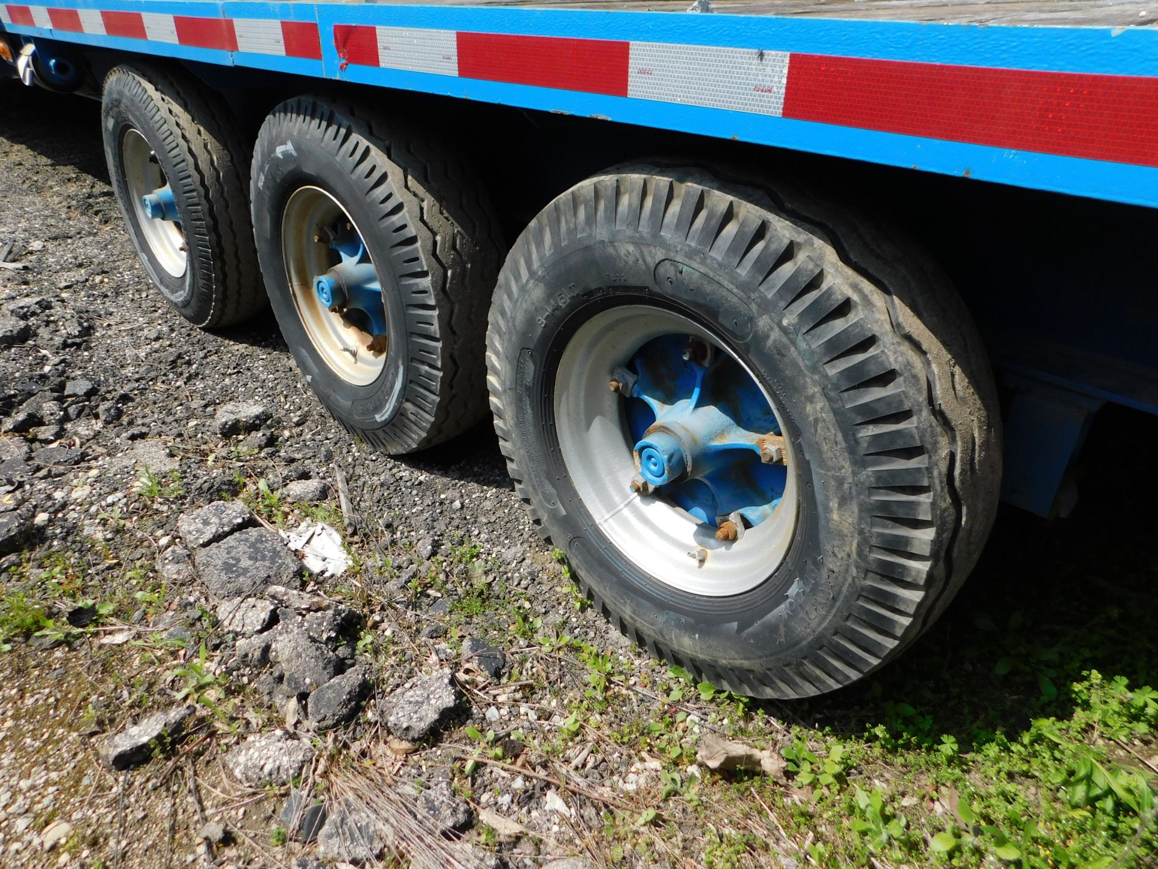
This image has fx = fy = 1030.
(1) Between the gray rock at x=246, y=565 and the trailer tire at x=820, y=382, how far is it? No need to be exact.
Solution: 3 feet
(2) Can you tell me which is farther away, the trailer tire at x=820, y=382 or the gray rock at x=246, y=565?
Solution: The gray rock
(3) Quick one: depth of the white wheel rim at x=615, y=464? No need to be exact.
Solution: 5 feet
